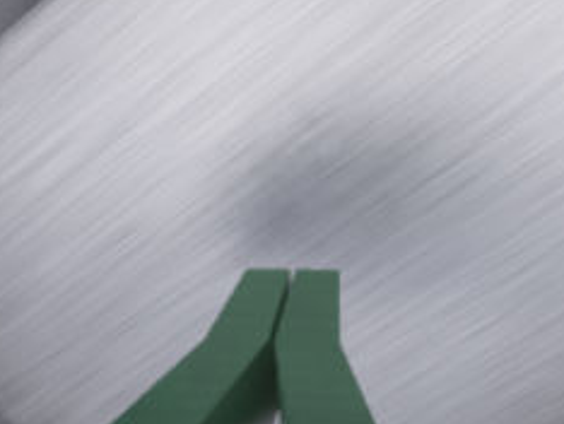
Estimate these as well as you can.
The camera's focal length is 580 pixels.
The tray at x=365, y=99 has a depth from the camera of 0.149 metres.
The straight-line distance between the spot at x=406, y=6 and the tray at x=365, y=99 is 0.026 metres.
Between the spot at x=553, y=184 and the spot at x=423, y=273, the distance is 0.045 metres.
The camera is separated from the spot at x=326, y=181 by 0.161 metres.
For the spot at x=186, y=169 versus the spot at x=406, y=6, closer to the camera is the spot at x=406, y=6.
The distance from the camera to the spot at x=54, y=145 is 0.171 metres.
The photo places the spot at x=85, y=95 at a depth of 0.163 metres.
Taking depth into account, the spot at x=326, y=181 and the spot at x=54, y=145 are 0.075 metres apart.
